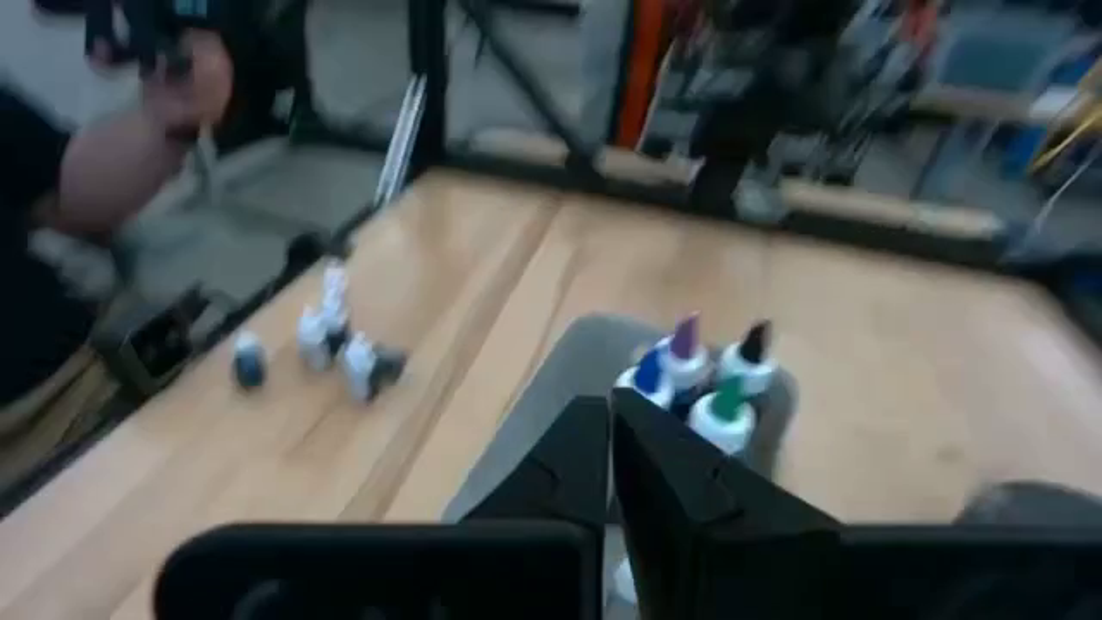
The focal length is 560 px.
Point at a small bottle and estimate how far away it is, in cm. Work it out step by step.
Pixel: (720, 419)
Edge pixels: (707, 395), (750, 437)
Size in pixels = sqrt((750 - 707)**2 + (437 - 395)**2) = 60 px
Physical size ~ 2.7 cm
Distance from the camera = focal length * physical size / size in pixels = 560 * 2.7 / 60 = 25.2 cm
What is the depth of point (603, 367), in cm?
36.0
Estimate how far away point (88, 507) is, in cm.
29.8
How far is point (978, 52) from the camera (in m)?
1.764
